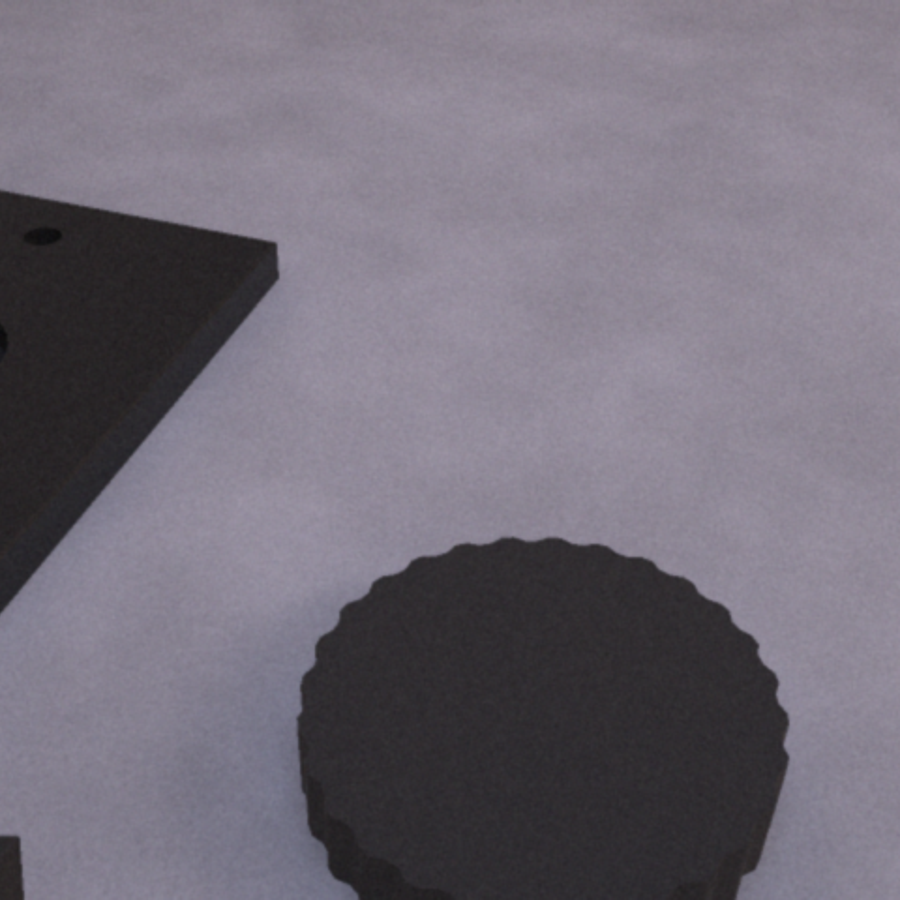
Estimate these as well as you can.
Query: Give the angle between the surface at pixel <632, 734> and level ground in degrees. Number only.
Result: 0
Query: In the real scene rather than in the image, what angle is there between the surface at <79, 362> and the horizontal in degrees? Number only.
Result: 0
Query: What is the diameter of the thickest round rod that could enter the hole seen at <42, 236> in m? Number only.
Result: 0.007
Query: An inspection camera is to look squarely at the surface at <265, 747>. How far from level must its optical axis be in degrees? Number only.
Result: 90
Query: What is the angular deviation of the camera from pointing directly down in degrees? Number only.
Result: 52
